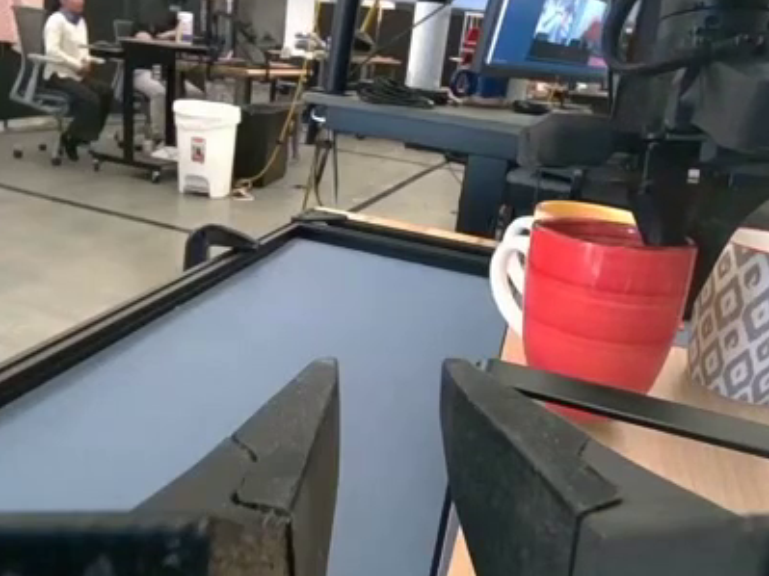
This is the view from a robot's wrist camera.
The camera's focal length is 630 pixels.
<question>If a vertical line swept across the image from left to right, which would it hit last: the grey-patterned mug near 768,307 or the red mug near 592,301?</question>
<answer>the grey-patterned mug</answer>
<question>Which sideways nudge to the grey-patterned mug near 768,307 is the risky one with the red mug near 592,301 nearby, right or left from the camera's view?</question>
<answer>left</answer>
